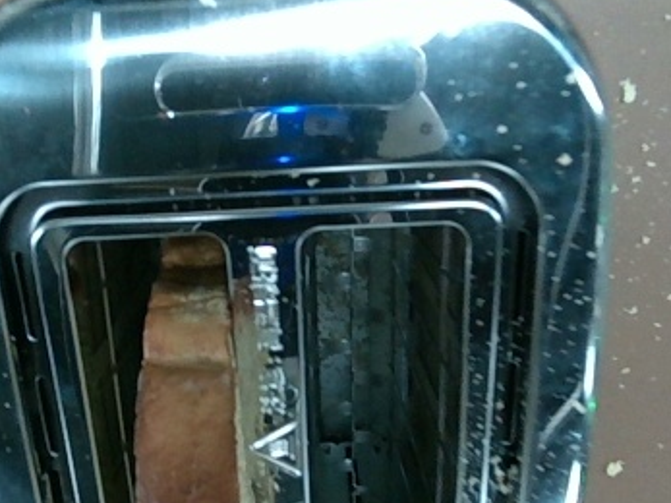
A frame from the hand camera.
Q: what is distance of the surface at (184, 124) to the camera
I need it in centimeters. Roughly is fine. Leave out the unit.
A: 15
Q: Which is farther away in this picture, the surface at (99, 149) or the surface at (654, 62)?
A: surface at (654, 62)
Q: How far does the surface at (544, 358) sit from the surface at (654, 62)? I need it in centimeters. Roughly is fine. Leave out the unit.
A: 21
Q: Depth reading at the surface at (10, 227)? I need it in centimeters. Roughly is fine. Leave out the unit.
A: 16
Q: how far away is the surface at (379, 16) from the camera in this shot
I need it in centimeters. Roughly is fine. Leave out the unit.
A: 15
